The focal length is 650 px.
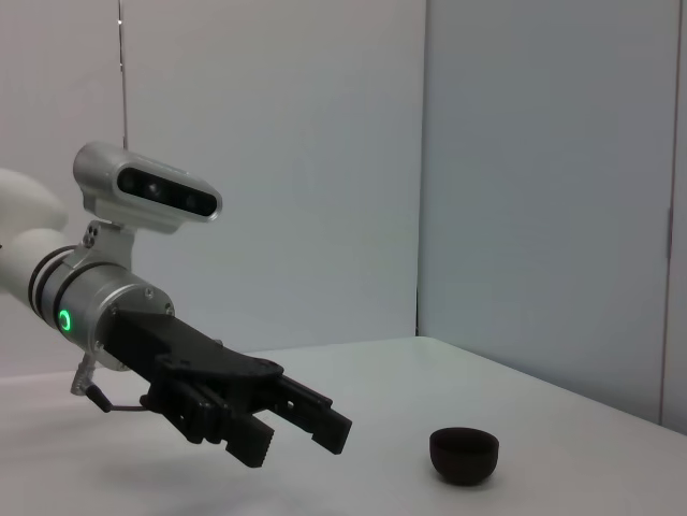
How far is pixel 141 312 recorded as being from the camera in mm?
422

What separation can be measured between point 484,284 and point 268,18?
0.431 meters

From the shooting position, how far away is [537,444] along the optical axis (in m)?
0.555

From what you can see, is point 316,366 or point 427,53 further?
point 427,53

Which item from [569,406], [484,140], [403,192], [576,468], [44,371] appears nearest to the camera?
[576,468]

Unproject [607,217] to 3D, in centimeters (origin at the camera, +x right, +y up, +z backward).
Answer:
(26.5, 4.3, -67.7)

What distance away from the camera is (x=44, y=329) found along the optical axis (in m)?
0.737

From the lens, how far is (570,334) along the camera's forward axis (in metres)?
0.728

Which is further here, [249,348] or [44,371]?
[249,348]

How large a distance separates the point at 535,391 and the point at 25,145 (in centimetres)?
60.9

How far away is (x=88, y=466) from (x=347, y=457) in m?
0.199

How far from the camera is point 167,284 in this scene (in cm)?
80.2

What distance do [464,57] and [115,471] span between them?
25.22 inches

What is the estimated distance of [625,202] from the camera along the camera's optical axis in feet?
2.157

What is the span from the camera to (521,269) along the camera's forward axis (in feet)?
2.576

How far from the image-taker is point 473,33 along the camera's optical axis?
83.3cm

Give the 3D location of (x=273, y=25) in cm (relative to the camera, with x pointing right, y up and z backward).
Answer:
(-9.6, 29.2, -81.4)

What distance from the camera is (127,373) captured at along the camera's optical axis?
752 mm

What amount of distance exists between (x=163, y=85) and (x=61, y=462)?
44.4cm

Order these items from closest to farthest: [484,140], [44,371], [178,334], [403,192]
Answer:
1. [178,334]
2. [44,371]
3. [484,140]
4. [403,192]

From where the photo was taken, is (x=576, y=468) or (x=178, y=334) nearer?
(x=178, y=334)

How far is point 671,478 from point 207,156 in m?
0.594

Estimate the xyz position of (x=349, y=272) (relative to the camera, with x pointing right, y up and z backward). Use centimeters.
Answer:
(-0.2, -1.8, -90.7)
